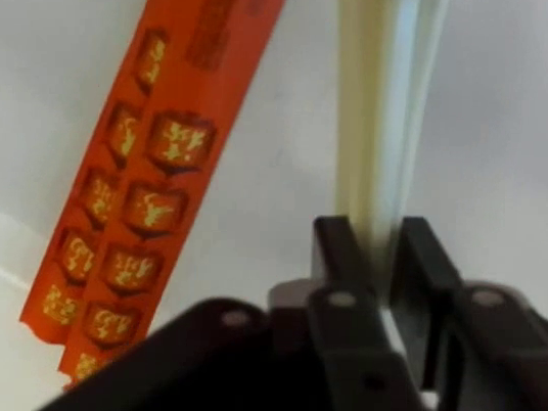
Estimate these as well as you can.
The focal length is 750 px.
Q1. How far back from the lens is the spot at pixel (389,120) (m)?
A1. about 0.158 meters

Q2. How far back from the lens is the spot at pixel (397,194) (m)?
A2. about 0.164 meters

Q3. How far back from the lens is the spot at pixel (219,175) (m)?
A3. about 0.250 meters

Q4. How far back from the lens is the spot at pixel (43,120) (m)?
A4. about 0.254 meters

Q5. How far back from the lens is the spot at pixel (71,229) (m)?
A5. about 0.263 meters

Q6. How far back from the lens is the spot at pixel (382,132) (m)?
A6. about 0.159 meters

